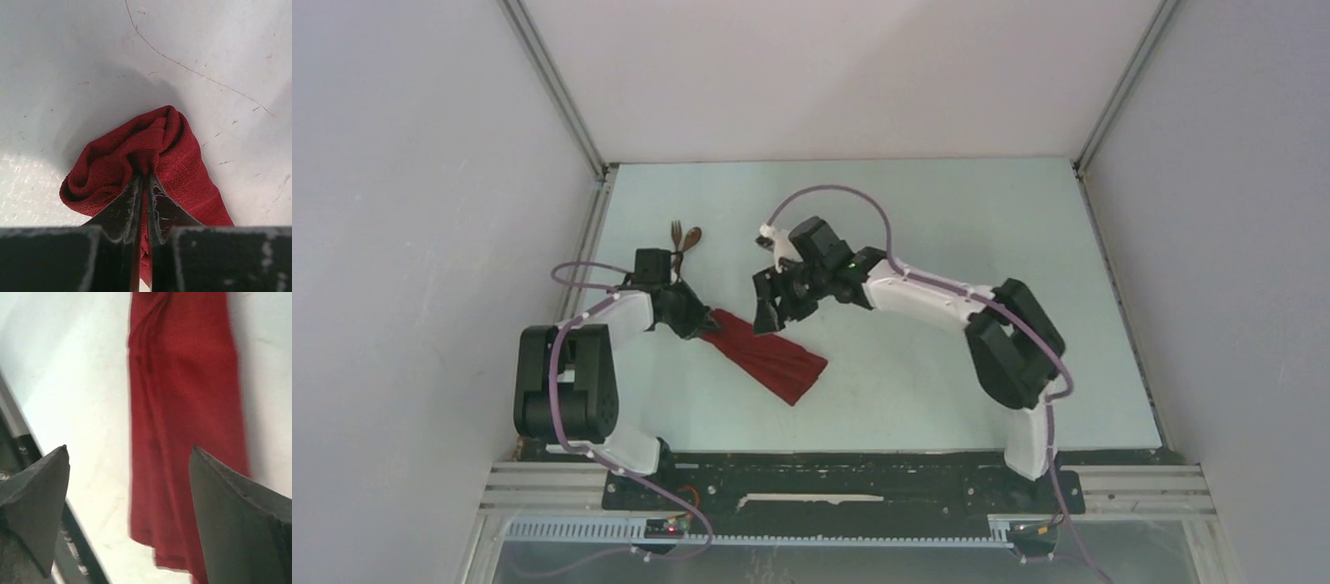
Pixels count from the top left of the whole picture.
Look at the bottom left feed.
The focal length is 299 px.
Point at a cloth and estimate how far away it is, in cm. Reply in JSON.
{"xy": [181, 390], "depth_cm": 23.4}
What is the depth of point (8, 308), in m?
0.351
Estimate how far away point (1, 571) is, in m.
0.072
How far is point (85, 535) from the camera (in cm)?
32.7
